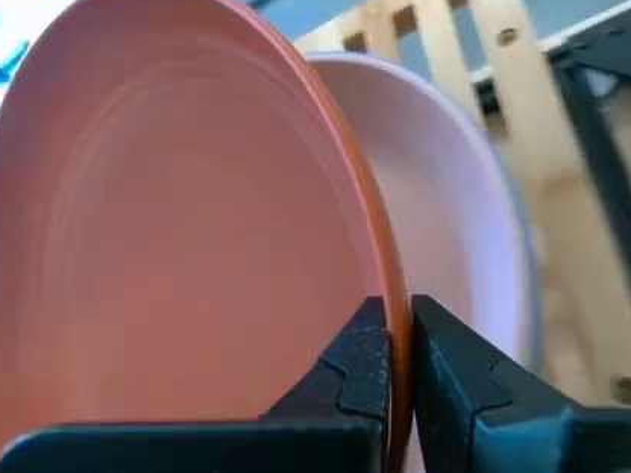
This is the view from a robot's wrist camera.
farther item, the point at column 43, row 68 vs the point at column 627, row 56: The point at column 627, row 56.
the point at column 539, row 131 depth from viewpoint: 18 centimeters.
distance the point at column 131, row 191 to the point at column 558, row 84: 30 centimeters.
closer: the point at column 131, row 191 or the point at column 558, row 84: The point at column 131, row 191.
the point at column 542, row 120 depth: 18 centimeters.
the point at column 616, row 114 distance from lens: 32 centimeters.
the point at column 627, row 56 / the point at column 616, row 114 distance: 4 centimeters.
